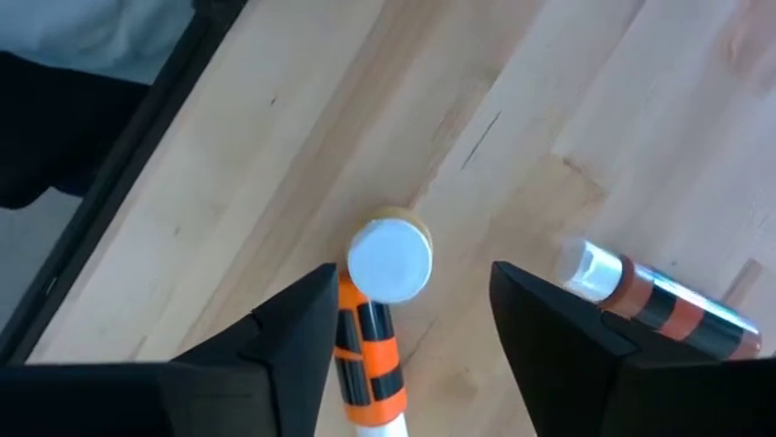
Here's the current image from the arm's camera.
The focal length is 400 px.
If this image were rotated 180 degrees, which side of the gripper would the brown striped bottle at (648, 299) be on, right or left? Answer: left
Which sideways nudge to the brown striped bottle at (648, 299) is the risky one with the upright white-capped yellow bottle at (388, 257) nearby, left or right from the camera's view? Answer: left
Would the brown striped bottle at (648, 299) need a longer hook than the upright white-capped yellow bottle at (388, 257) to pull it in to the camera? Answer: yes
